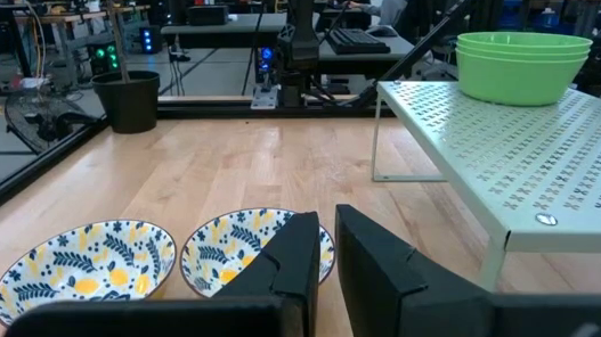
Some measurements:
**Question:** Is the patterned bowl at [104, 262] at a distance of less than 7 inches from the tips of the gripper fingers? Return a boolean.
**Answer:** false

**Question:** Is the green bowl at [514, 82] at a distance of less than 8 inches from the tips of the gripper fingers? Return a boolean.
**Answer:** false

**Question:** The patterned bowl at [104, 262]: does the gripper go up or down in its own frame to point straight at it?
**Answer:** down

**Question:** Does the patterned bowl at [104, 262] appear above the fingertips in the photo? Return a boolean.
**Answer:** false

